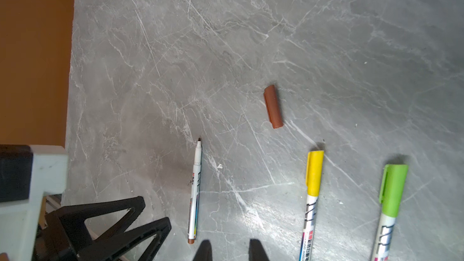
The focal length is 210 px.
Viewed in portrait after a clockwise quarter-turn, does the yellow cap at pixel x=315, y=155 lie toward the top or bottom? Bottom.
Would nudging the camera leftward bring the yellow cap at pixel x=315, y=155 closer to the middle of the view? No.
